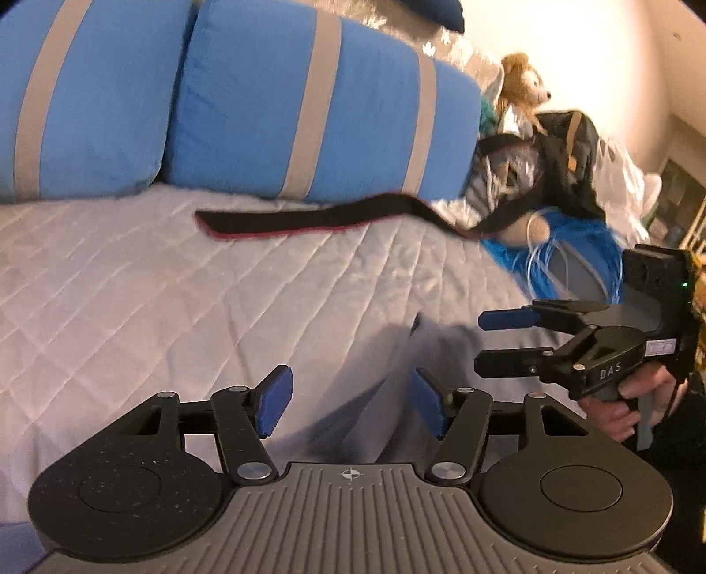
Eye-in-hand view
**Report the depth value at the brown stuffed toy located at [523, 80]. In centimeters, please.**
74.1 cm

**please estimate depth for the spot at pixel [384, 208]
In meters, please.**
0.511 m

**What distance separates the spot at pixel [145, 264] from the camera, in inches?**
10.6 in

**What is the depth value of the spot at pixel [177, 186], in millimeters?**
388 mm

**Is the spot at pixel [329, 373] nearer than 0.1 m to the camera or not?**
no

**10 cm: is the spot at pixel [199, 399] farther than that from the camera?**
yes

